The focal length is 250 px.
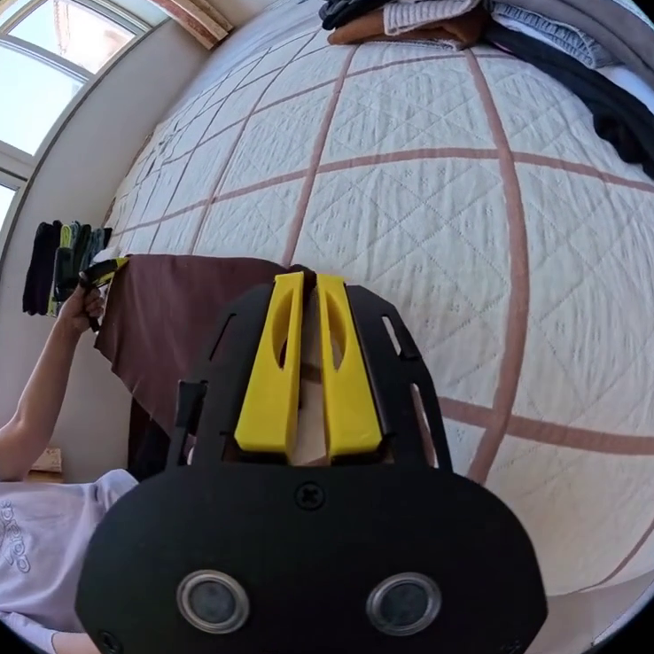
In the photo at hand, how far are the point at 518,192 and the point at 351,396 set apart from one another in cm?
18.8

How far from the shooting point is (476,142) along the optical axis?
0.501ft

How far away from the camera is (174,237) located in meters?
0.358

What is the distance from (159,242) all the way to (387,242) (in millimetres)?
427

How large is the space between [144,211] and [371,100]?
62.5cm

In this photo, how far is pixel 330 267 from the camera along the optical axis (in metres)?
0.197

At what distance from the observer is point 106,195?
872 mm

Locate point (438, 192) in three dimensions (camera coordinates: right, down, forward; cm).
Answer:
(8.7, -10.2, 16.4)

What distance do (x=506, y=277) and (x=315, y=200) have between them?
177 millimetres

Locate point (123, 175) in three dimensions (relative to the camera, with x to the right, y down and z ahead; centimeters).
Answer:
(-110.4, -80.8, 90.6)

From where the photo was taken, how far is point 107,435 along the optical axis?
118.0 centimetres

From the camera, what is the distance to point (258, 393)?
7.0cm

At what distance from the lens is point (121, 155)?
2.816 ft

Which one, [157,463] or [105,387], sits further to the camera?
[105,387]

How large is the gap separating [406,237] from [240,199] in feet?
0.739

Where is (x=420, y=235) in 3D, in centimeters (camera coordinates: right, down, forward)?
(6.9, -6.5, 16.6)

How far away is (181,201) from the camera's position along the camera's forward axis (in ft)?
1.252

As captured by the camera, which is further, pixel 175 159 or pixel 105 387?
pixel 105 387

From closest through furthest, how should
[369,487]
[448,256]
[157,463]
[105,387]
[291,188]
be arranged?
[369,487] → [448,256] → [291,188] → [157,463] → [105,387]

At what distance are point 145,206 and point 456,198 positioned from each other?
2.377 feet

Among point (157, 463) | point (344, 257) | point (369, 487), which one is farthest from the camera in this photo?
point (157, 463)

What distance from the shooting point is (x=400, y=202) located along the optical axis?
0.583 ft
